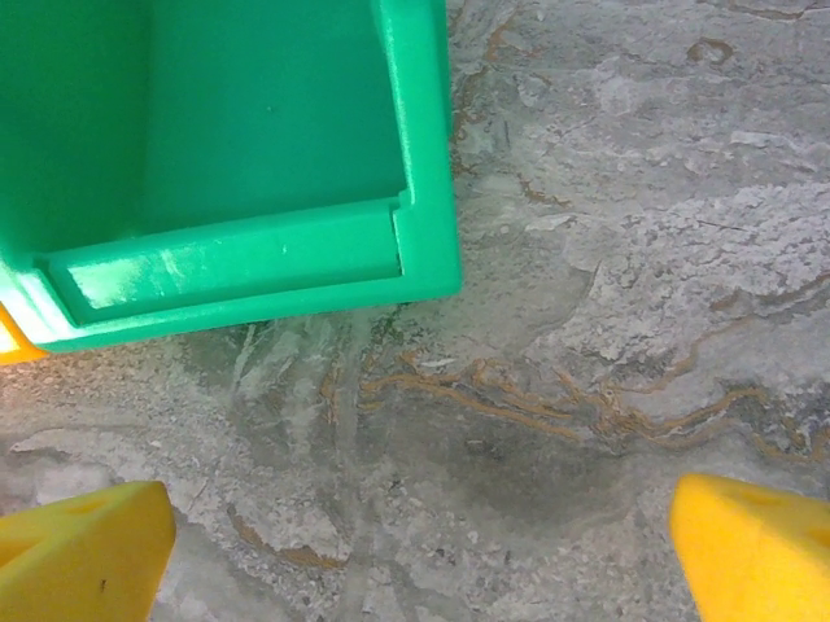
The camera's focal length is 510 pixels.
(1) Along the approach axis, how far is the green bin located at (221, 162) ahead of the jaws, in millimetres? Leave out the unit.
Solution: 123
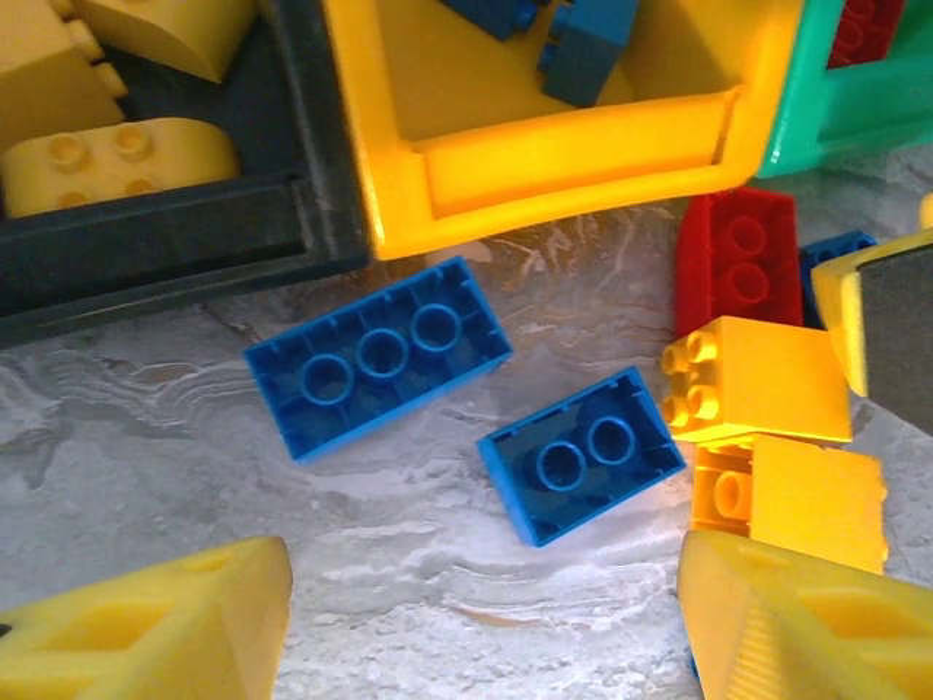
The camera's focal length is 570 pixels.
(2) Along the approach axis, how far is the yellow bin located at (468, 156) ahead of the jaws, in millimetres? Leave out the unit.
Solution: 82
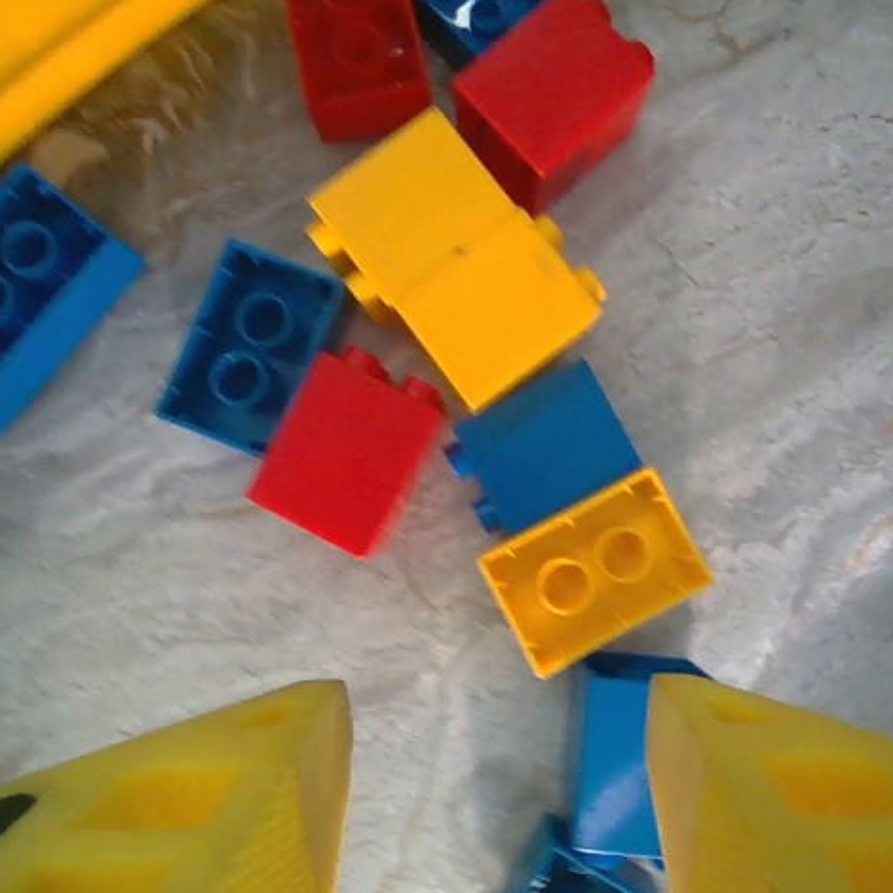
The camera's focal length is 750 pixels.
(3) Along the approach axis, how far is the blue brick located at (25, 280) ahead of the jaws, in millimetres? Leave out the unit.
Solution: 113
